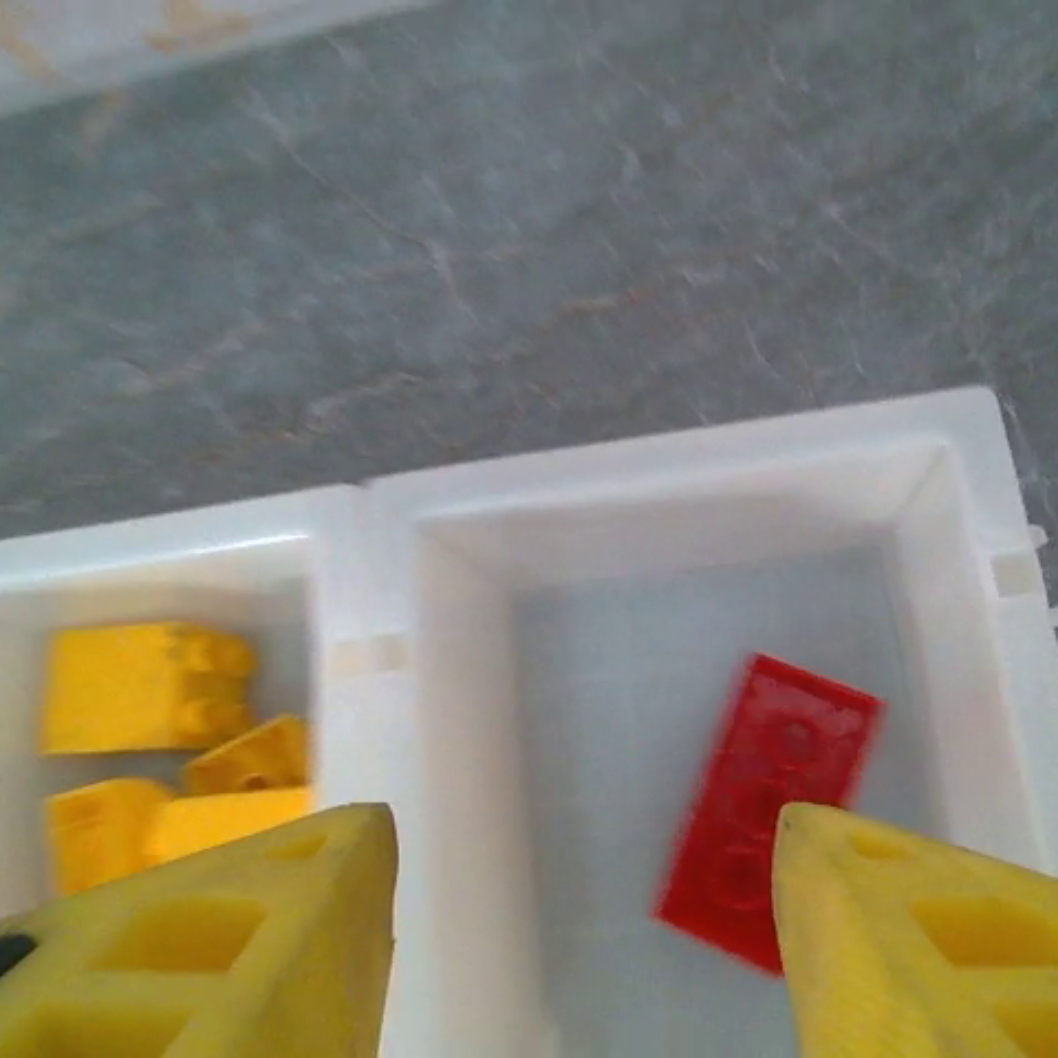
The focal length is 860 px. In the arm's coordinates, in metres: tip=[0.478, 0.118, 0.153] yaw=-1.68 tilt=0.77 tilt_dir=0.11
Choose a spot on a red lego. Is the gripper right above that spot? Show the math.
Red lego: at (799, 728)
Going straight down, the gripper lands at: (694, 807)
Error right in the picture ≈ 0.026 m
Error up in the picture ≈ 0.017 m
Picture right, in the arm's axes = (cos(yaw), sin(yaw)) = (cos(-1.68), sin(-1.68)) = (-0.109, -0.994)
Picture up, in the arm's axes = (-sin(yaw), cos(yaw)) = (0.994, -0.109)
Move = error right × picture right + error up × picture up = 0.026 × (-0.109, -0.994) + 0.017 × (0.994, -0.109) = (0.014, -0.028) m
Goal = tip + move = (0.478, 0.118) + (0.014, -0.028) = (0.492, 0.090) m
Distance to move = √(0.014² + (-0.028)²) = 0.031 m
Lined up (within 0.02 m)? 0.031 ≥ 0.02, so no
